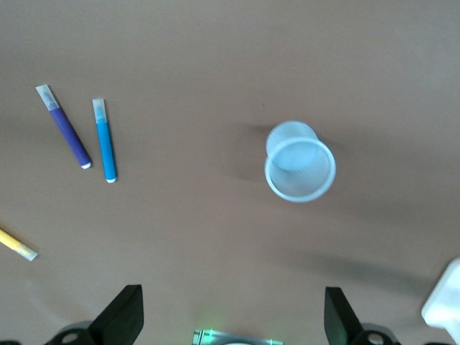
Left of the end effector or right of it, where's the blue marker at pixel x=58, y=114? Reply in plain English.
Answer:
To reach the blue marker at pixel x=58, y=114, the hand has to go left.
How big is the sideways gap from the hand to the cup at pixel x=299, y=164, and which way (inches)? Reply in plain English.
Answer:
Measured left/right from the fingertips, the cup at pixel x=299, y=164 sits 3.2 in to the right.
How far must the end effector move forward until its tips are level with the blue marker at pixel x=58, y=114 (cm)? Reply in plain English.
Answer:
In the pointing direction, the distance still to close between the jaws and the blue marker at pixel x=58, y=114 is 31.1 cm.
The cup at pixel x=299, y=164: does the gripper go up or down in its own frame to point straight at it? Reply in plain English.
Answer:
In the gripper's frame, the vertical direction toward the cup at pixel x=299, y=164 is up.
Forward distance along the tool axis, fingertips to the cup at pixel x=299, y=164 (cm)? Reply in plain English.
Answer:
To be level with the cup at pixel x=299, y=164, the gripper must still advance 33.8 cm.
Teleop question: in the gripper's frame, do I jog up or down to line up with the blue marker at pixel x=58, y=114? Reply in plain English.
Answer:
In gripper coordinates, pointing straight at the blue marker at pixel x=58, y=114 requires the gripper to move up.
